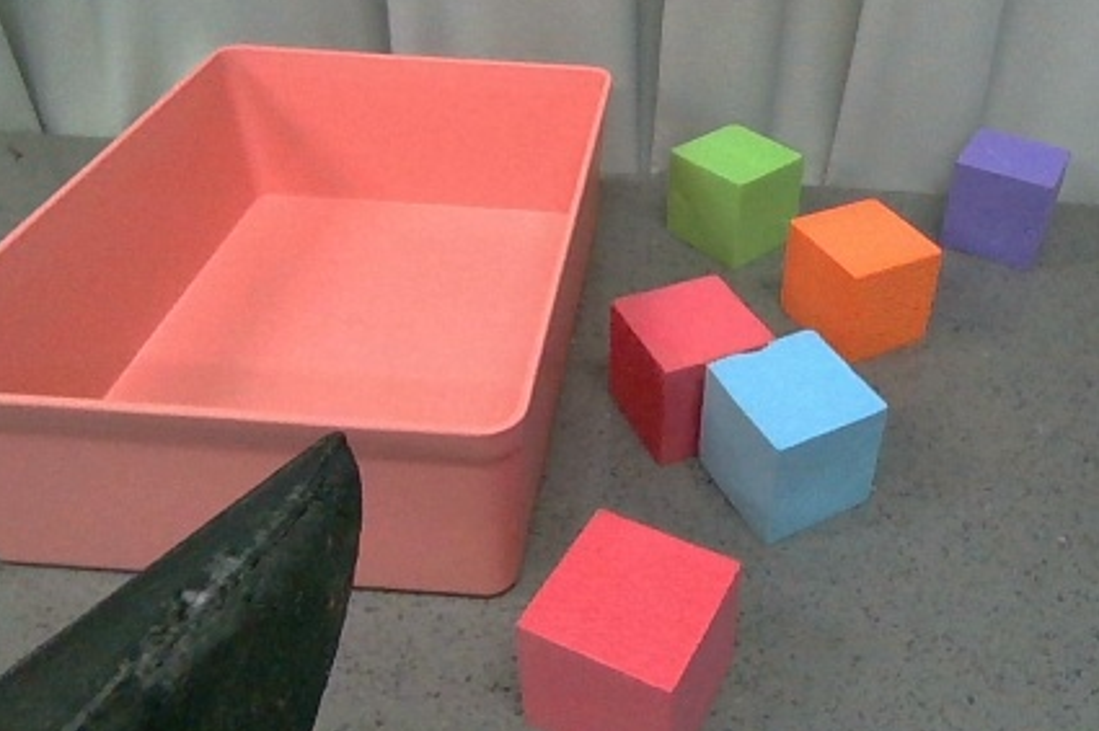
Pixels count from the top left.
Prompt: Does a 10 cm opening suffice to grasp the resting blue block at <789, 419> across its width?
(A) No
(B) Yes
Response: (B) Yes

Prompt: How far from the camera would you say the resting blue block at <789, 419> is?
(A) 23.1 cm
(B) 80.2 cm
(C) 43.0 cm
(D) 149.4 cm
Response: (C) 43.0 cm

